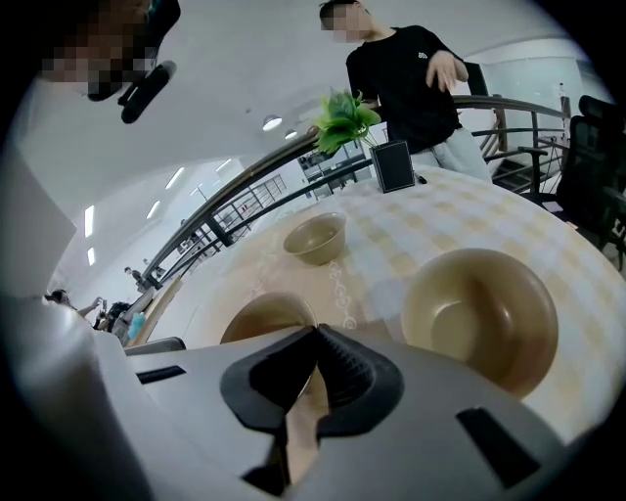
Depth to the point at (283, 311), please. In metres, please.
0.152 metres
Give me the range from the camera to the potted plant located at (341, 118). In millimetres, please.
244 millimetres
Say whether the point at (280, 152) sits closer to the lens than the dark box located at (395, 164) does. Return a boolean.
False
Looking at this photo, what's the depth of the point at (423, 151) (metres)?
0.454 metres
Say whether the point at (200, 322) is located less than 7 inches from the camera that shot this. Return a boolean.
False
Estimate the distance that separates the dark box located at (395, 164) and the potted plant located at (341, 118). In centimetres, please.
17.0 centimetres
